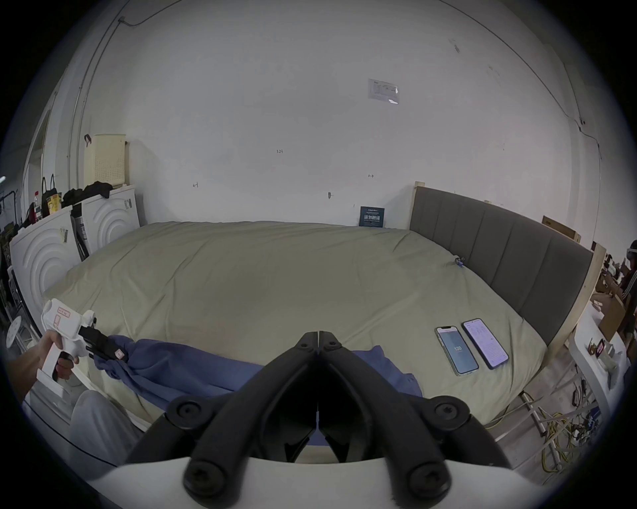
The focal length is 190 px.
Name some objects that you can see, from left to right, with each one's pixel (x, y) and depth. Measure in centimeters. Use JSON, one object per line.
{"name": "dark blue box", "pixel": [369, 216], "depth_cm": 129.3}
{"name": "smartphone", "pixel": [462, 361], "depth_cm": 29.4}

